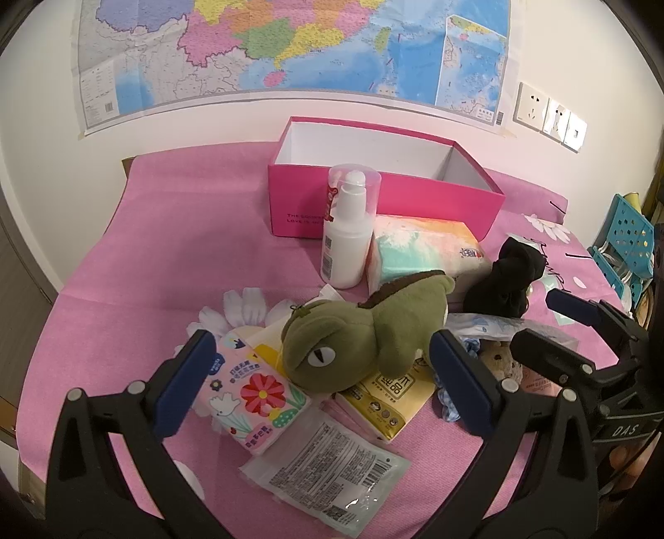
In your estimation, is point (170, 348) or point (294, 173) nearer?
point (170, 348)

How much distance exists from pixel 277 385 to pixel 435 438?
0.420 ft

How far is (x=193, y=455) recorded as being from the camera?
0.124 m

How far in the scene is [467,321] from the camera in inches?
6.61

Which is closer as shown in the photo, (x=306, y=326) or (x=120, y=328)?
(x=306, y=326)

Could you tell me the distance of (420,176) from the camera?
1.341 ft

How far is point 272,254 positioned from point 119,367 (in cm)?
20.3

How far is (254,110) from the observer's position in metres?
0.368

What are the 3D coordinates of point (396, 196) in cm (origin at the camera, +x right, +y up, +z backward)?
(7.7, 6.6, -25.0)

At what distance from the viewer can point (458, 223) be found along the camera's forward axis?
261mm

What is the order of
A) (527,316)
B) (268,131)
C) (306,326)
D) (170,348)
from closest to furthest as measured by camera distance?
(306,326)
(170,348)
(527,316)
(268,131)

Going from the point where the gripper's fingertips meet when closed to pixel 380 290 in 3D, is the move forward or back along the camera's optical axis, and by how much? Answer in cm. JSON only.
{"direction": "forward", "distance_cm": 3.8}

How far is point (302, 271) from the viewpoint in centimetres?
26.3

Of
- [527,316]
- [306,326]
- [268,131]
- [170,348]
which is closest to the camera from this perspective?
[306,326]

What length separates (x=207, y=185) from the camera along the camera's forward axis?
0.401 metres

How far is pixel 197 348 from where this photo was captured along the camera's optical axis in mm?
86

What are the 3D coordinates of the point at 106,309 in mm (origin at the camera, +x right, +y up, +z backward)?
(-237, -54, -201)

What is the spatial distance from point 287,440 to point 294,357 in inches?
2.56

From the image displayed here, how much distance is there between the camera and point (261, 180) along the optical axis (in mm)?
407

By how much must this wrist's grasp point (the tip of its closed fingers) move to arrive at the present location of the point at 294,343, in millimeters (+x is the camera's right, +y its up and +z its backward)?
(-15, -12, -7)

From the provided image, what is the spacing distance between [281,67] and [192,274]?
337 mm

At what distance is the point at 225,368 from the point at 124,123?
54.5cm

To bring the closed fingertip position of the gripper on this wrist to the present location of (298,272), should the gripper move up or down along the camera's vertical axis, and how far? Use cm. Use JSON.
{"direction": "up", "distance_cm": 2.2}

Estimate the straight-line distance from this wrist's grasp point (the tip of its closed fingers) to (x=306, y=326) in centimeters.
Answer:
1.2

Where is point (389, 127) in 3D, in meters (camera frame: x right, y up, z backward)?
(0.106, 0.209, -0.351)

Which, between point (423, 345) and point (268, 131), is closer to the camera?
point (423, 345)

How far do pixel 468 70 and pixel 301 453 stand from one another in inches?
21.43
